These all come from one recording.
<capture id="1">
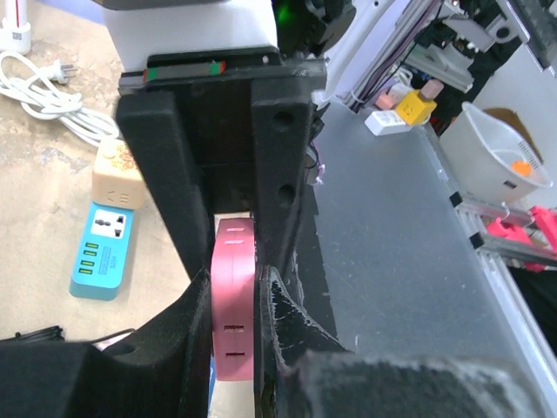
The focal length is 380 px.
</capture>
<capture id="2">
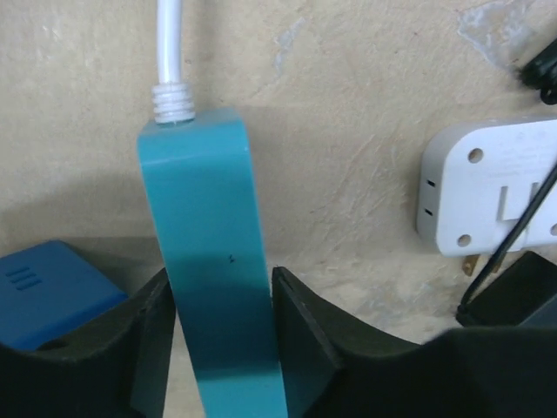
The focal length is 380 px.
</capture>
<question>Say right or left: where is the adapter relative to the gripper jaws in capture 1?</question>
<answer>left</answer>
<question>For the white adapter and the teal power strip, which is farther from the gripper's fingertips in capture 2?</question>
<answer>white adapter</answer>
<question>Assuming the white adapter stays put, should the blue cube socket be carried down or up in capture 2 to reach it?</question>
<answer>up</answer>
